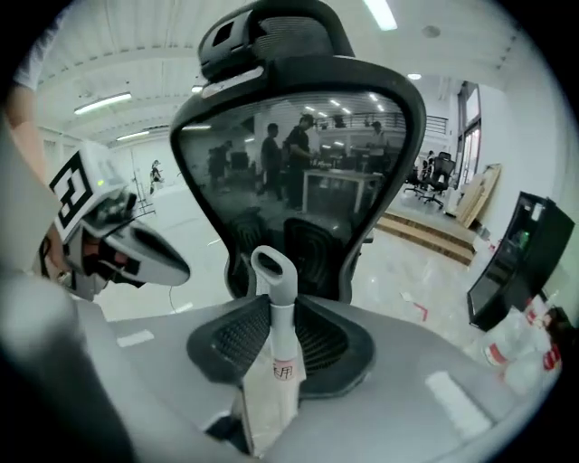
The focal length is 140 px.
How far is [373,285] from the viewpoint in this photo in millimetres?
1012

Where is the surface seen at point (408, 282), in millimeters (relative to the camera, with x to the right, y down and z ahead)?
(1121, 499, 969)

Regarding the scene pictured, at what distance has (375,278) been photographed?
1.07 m

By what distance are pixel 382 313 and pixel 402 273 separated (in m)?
0.57

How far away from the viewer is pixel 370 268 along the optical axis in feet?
3.93

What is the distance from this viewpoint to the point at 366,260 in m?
1.29

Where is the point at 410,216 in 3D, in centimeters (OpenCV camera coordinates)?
(200.9, -19.8, 178.4)

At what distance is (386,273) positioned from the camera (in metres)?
1.11

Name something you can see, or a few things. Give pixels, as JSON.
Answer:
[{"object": "mesh-backed chair", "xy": [298, 136]}]

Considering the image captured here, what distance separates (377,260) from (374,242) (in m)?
0.38

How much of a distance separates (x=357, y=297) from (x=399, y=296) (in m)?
0.38

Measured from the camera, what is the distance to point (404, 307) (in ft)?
2.53

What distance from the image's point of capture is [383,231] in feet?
5.93

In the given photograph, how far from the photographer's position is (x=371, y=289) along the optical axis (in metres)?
0.98
